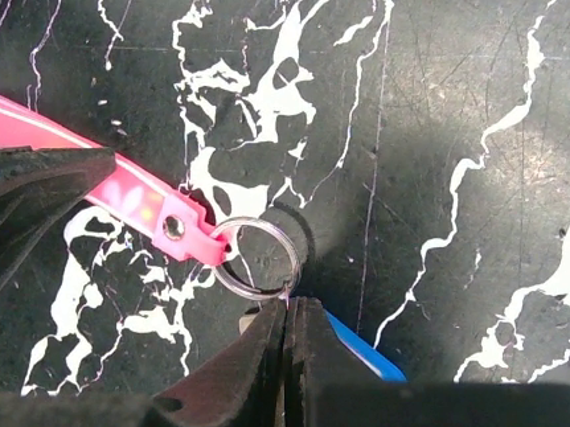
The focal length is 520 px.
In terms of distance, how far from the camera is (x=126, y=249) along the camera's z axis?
176 mm

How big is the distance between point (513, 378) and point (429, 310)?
32mm

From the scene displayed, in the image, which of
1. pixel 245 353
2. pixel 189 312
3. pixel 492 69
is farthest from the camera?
pixel 189 312

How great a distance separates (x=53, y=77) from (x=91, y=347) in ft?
0.301

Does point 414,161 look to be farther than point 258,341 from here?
Yes

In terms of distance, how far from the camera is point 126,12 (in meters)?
0.167

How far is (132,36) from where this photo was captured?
16.7cm

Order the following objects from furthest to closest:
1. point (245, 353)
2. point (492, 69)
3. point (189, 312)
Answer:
point (189, 312) > point (492, 69) > point (245, 353)

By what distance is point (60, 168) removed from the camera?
5.44 inches

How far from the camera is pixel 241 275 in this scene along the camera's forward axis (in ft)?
0.545

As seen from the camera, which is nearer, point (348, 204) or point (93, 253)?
point (348, 204)

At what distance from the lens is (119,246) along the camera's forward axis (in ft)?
0.580

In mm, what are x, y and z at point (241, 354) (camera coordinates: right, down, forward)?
(-8, 27, 97)

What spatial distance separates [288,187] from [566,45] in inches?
3.34

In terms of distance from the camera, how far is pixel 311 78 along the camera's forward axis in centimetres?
15.4

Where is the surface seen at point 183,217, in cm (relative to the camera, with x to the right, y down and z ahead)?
(-3.1, 0.1, 16.2)

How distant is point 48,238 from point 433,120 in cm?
13.4

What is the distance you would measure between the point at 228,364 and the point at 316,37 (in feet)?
0.326

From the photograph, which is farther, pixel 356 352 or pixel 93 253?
pixel 93 253

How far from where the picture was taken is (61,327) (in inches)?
7.35

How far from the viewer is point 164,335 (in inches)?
6.93

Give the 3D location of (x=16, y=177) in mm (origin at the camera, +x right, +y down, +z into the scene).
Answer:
(-62, -8, 124)
